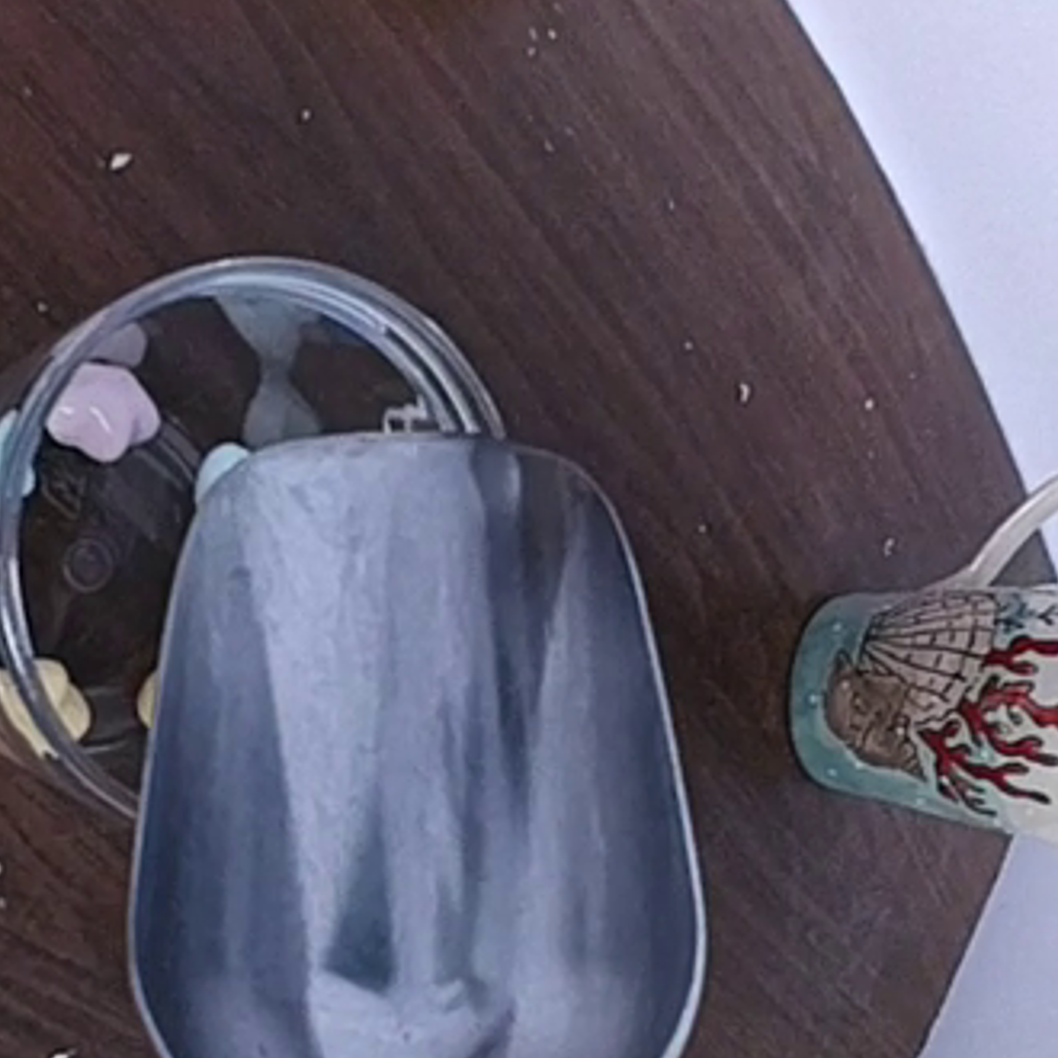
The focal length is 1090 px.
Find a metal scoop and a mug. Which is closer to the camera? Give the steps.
Metal scoop: at (424, 908), depth ~ 10.5 cm
Mug: at (1037, 710), depth ~ 29.3 cm
Comparison: 10.5 < 29.3
Closer: metal scoop
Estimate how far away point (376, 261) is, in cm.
26.7
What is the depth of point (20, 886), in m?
0.224
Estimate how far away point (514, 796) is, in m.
0.111
